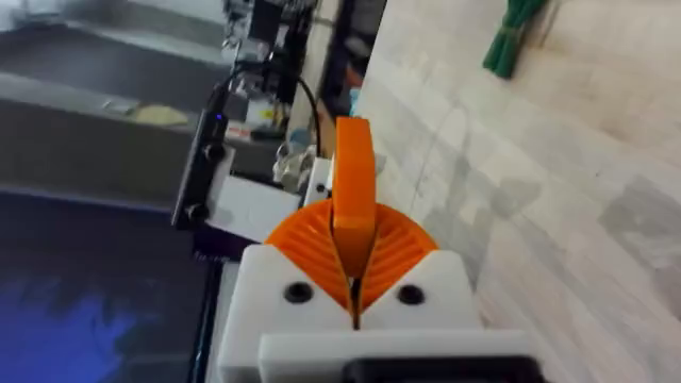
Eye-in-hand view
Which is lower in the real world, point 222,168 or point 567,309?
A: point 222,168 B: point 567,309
B
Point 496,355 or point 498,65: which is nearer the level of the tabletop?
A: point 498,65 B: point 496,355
A
